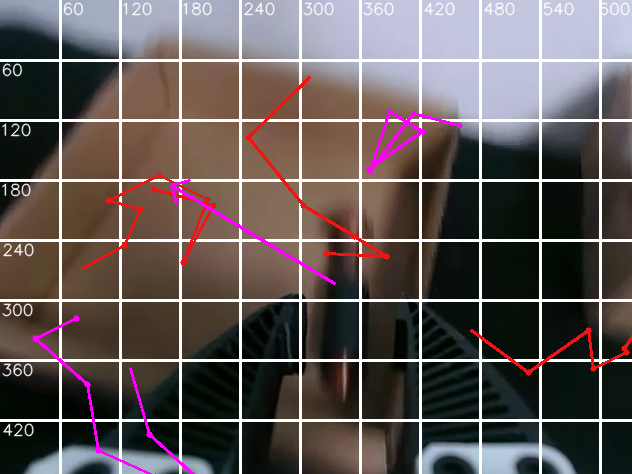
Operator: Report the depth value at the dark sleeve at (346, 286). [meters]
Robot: 0.202 m
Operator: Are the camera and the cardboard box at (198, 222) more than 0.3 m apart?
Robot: no
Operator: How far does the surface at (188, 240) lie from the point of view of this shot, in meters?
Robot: 0.226 m
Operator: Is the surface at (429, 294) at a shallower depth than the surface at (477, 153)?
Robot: yes
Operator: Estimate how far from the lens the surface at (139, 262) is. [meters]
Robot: 0.220 m
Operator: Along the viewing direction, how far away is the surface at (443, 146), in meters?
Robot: 0.230 m
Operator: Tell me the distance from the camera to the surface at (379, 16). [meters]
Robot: 0.235 m
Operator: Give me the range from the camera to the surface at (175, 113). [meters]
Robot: 0.264 m
